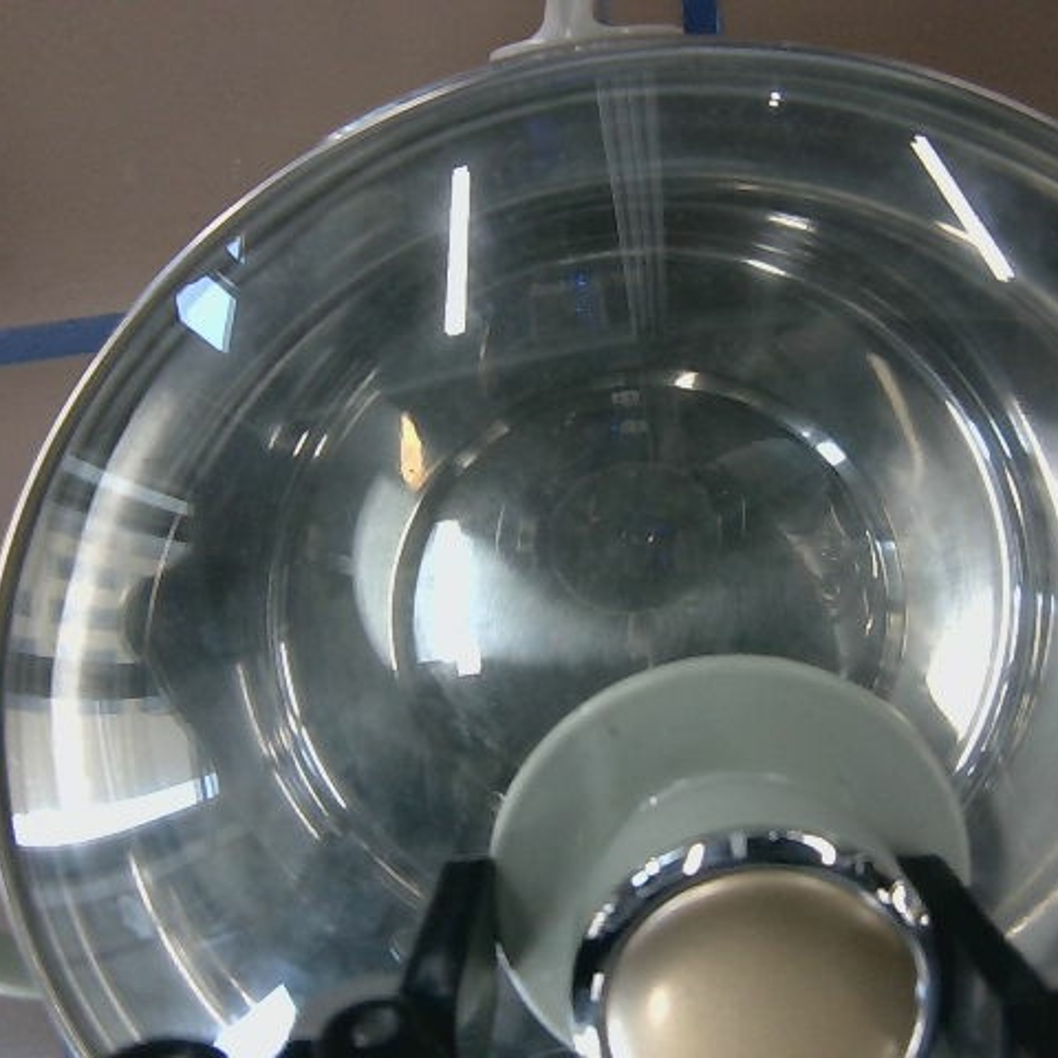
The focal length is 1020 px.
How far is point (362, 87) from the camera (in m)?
0.27
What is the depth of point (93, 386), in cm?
15.7
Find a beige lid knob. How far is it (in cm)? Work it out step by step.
Position in the image: (770, 959)
Opposite edges: (616, 963), (913, 963)
Size in the image = 913 - 616 = 297 px
True size ≈ 3.6 cm
Depth = focal length × true size / size in the image = 1020 × 3.6 / 297 = 12.4 cm
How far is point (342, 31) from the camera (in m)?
0.27
